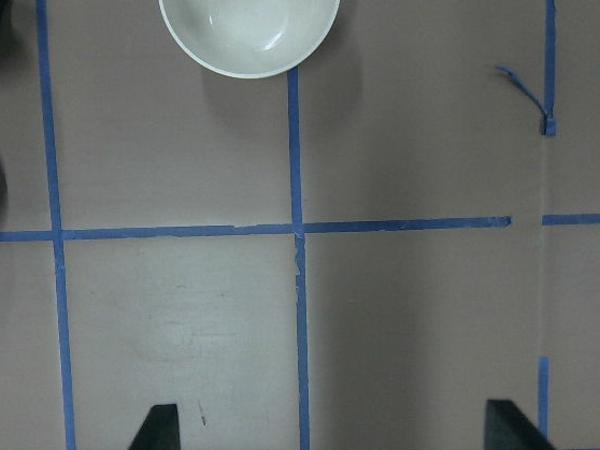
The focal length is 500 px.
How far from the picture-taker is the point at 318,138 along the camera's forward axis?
484mm

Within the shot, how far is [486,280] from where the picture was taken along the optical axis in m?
0.498

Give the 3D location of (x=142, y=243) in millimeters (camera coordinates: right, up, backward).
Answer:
(-156, -18, -498)

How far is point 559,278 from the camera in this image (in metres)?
0.497

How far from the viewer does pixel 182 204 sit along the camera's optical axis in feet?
1.618

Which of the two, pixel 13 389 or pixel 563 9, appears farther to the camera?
pixel 13 389

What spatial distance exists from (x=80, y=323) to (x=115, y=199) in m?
0.134

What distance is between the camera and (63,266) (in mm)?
502

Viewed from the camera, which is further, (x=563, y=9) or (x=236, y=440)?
(x=236, y=440)

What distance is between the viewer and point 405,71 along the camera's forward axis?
475 mm

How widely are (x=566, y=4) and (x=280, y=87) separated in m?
0.274

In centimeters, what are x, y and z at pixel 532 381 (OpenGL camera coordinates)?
(23.5, -15.9, -50.8)

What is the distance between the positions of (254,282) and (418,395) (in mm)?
203

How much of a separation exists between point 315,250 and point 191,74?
0.207 m

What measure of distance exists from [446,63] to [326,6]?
0.125 metres

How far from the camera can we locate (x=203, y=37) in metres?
0.460

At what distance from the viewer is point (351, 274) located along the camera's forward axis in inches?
19.62

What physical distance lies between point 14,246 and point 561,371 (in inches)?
22.22

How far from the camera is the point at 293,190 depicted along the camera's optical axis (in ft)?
1.607

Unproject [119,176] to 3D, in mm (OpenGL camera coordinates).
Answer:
(-176, 47, -491)
